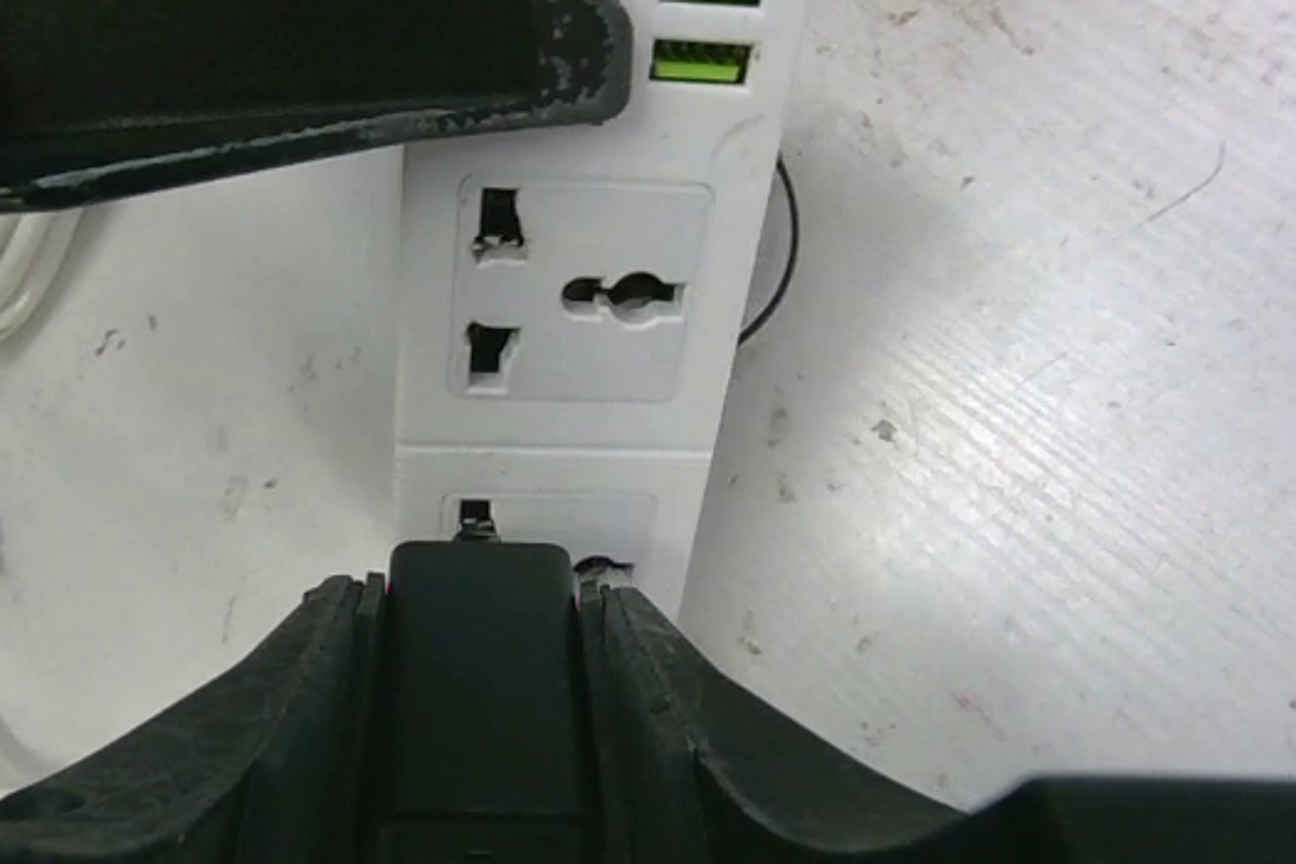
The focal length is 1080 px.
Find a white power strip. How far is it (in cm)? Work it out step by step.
Location: (578, 228)
Edge pixels: (406, 172), (756, 247)
Size in pixels = √((756 − 406)² + (247 − 172)²) = 358 px
Physical size ≈ 4.9 cm
Depth = focal length × physical size / size in pixels = 1080 × 4.9 / 358 = 14.8 cm
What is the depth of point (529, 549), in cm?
14.5
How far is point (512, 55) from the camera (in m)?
0.12
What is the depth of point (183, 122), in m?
0.12
